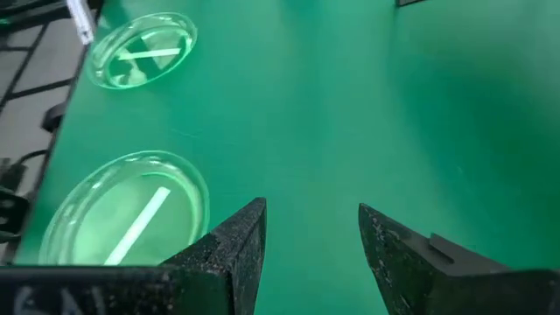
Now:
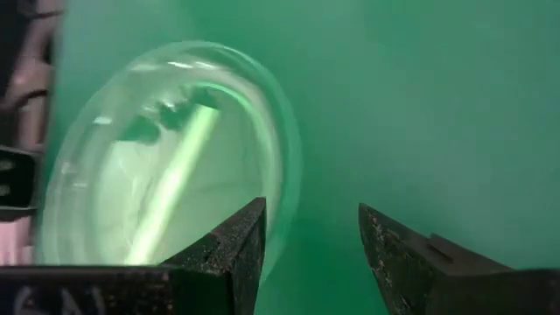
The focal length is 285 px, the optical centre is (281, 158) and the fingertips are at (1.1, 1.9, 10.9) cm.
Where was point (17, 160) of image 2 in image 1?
[17, 201]
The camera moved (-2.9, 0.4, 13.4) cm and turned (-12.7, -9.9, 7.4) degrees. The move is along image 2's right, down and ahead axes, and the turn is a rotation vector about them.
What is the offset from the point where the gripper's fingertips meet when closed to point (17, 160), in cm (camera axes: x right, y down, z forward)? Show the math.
Same point in image 1: (17, 201)
Lens distortion: small
Without the rotation = (17, 201) rotated by (12.7, 9.9, -7.4) degrees = (103, 162)
Disparity in x = 103 - 17 = 86 px
Pixels from centre = 103 - 281 = -178 px
Depth = (focal length * move right - pixels from centre * move ahead) / disparity = (285 * (-2.9) - (-178) * 13.4) / 86 = (-826.5 - (-2385.2)) / 86 = 1558.7 / 86 = 18.1 cm
Right of the camera: about -17.0 cm
Down from the camera: about 0.2 cm
From the fingertips = (right, down, depth) - fingertips = (-17.0, 0.2, 18.1) - (1.1, 1.9, 10.9) = (-18.1, -1.7, 7.2) cm
Between the fingers? no
